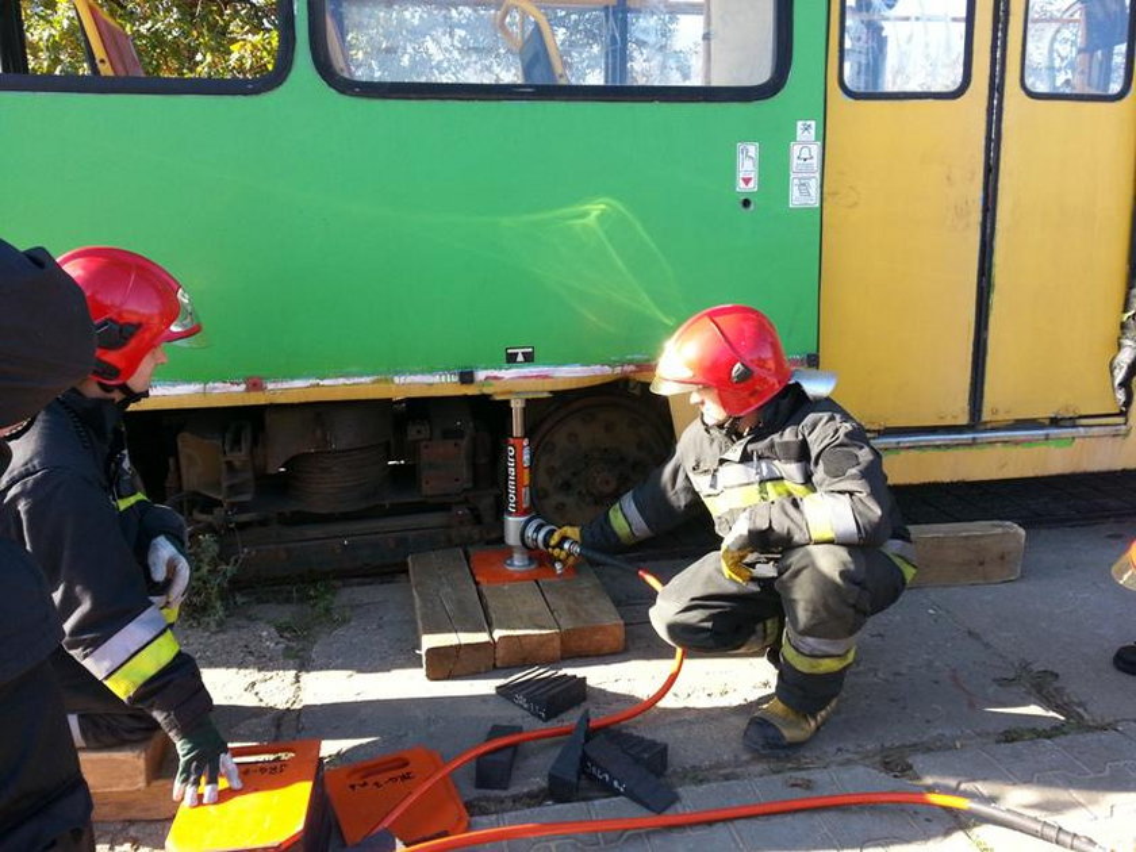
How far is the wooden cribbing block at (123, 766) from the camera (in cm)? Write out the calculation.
Endpoints: (81, 767), (168, 748)
Physical size ≈ 23.5 cm
Apparent size = √((168 − 81)² + (767 − 748)²) = 89 px
Focal length ≈ 980 px
Distance = focal length × physical size ÷ apparent size = 980 × 23.5 ÷ 89 = 258.8 cm
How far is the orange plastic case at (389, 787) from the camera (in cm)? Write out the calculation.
Endpoints: (334, 815), (455, 784)
Physical size ≈ 34.0 cm
Apparent size = √((455 − 334)² + (815 − 784)²) = 125 px
Distance = focal length × physical size ÷ apparent size = 980 × 34.0 ÷ 125 = 266.6 cm
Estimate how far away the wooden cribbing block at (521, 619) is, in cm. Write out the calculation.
Endpoints: (514, 583), (530, 665)
Physical size ≈ 30.3 cm
Apparent size = √((530 − 514)² + (665 − 583)²) = 84 px
Distance = focal length × physical size ÷ apparent size = 980 × 30.3 ÷ 84 = 353.5 cm
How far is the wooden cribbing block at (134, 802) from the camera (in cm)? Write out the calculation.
Endpoints: (94, 819), (177, 803)
Physical size ≈ 22.8 cm
Apparent size = √((177 − 94)² + (819 − 803)²) = 85 px
Distance = focal length × physical size ÷ apparent size = 980 × 22.8 ÷ 85 = 262.9 cm
